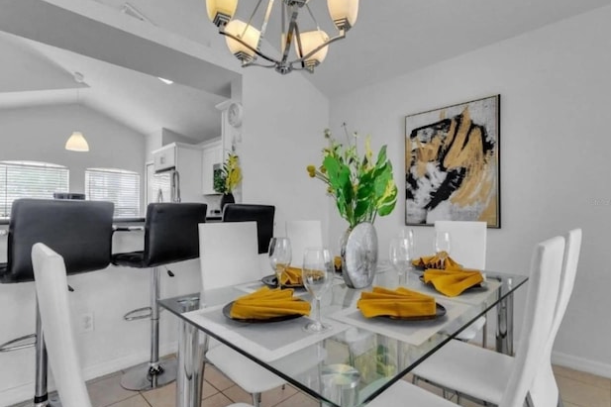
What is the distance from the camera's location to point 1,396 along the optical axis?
1596 millimetres

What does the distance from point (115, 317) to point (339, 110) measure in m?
2.35

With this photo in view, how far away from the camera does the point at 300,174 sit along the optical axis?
9.37 ft

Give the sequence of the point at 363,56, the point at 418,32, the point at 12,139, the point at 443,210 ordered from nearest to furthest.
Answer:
the point at 418,32
the point at 363,56
the point at 443,210
the point at 12,139

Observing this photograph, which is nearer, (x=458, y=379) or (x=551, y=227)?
(x=458, y=379)

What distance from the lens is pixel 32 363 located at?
1688 mm

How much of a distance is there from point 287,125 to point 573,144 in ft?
6.44

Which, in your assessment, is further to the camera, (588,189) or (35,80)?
(588,189)

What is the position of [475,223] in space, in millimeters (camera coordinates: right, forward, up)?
(1000, 1831, -115)

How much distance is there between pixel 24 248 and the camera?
4.29ft

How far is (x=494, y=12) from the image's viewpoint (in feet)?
2.17

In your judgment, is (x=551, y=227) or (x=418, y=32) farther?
(x=551, y=227)

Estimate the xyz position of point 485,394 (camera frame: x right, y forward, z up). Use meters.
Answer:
(0.57, 0.99, -0.61)

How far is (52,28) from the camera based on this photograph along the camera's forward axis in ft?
2.07

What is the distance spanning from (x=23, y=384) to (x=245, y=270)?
1.31 meters

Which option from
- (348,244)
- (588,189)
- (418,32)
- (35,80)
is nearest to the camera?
(418,32)

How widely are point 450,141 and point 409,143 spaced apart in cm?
34

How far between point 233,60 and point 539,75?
6.15ft

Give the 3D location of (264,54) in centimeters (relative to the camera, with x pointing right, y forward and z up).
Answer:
(-11, 89, 42)

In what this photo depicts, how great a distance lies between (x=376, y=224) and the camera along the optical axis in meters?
2.85

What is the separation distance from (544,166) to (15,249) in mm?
2820

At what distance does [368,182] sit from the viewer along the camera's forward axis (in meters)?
1.14

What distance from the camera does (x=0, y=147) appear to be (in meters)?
3.83
